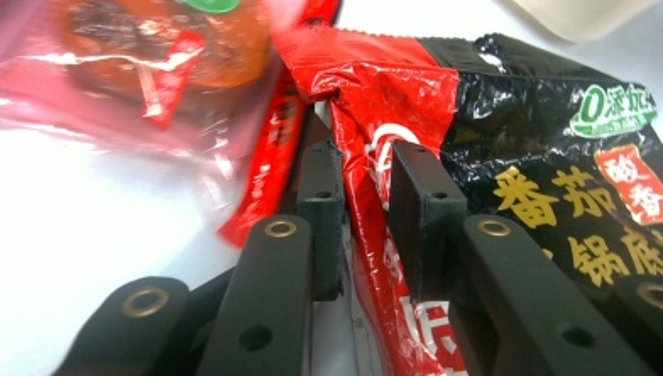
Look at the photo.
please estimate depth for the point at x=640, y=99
13.2 cm
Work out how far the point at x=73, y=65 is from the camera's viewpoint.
9.7 cm
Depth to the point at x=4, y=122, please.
10.3 cm
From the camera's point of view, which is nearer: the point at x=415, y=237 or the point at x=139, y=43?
the point at x=415, y=237
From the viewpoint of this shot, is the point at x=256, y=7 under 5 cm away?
no
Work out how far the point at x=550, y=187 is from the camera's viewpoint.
11.4 cm
